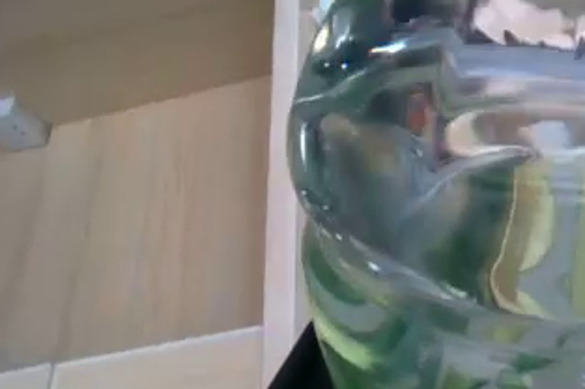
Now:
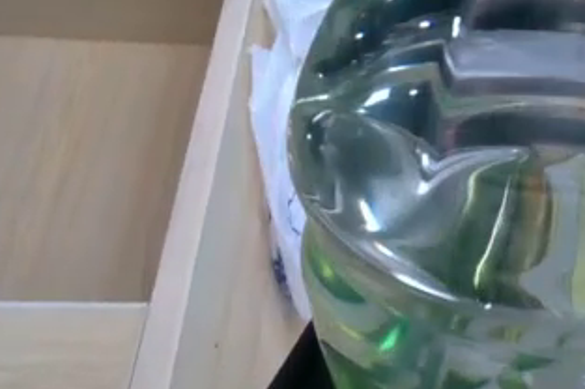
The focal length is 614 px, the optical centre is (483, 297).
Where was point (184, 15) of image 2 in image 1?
[256, 51]
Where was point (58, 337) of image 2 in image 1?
[194, 373]
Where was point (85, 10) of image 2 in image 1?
[173, 70]
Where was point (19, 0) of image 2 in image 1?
[120, 76]
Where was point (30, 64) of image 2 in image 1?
[141, 131]
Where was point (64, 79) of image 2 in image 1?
[170, 137]
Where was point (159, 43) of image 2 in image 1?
[241, 83]
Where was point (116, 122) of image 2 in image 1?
[220, 165]
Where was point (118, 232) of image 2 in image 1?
[241, 265]
